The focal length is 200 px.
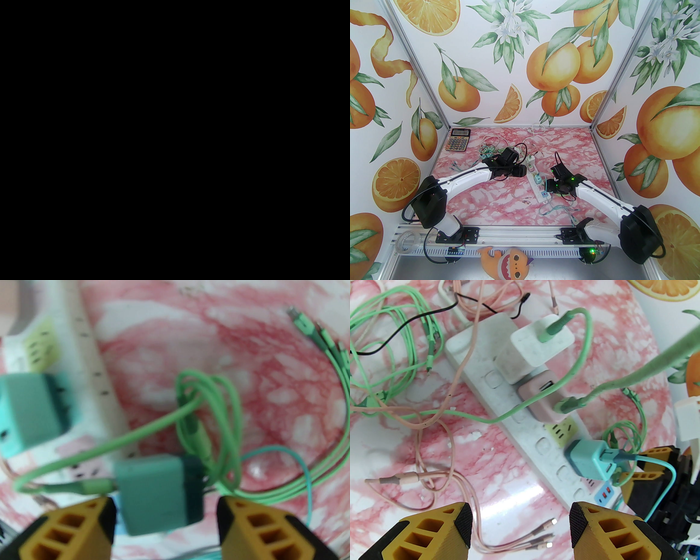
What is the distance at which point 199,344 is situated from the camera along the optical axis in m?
0.120

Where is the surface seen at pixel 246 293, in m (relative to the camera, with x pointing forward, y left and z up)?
(0.107, -0.049, 0.083)

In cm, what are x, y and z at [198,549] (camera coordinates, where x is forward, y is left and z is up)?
(15.3, -2.3, -11.8)

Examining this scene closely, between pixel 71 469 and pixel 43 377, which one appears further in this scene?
pixel 71 469

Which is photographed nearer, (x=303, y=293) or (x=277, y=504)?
(x=303, y=293)

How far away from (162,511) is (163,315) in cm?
11.5

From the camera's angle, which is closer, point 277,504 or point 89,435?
point 89,435

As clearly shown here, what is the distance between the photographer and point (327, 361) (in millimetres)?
106

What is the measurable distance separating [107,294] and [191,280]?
6.2cm

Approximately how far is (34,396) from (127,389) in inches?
2.49

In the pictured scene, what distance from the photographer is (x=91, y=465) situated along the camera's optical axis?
11.4cm

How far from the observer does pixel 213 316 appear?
114mm

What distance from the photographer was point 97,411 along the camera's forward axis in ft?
0.356

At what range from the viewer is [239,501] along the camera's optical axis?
82 mm

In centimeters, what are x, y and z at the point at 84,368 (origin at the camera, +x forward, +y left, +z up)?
(10.4, 5.2, 2.9)

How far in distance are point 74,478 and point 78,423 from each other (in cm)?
4.0

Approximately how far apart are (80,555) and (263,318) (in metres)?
0.155

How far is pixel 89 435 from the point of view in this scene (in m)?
0.110

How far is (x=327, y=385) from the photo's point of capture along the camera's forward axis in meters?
0.109

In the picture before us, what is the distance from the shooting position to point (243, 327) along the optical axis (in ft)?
0.369
